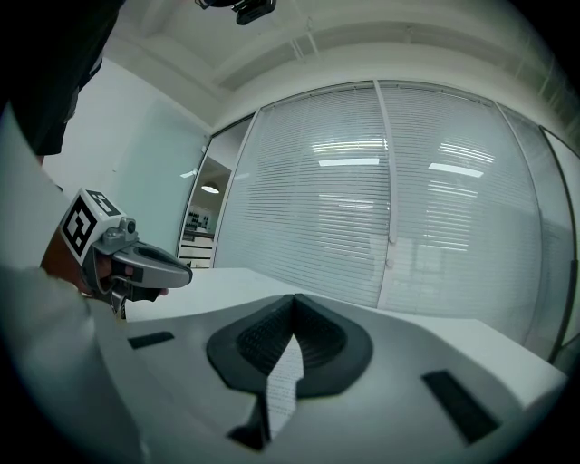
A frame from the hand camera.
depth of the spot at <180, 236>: 1456 mm
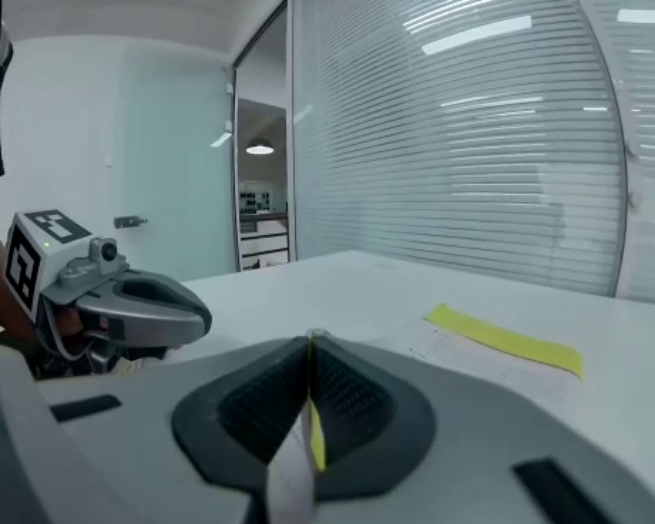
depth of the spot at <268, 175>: 3553 mm
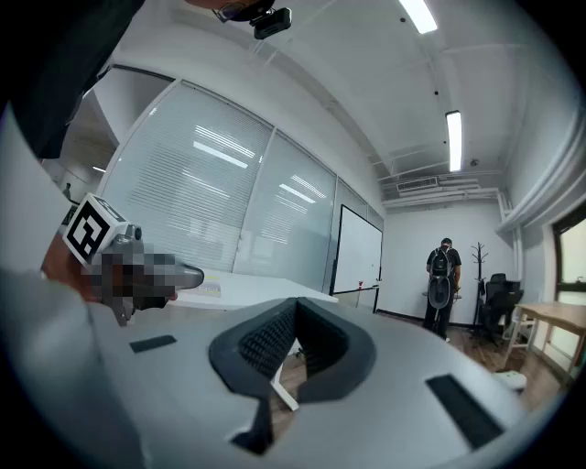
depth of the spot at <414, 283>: 2278 mm
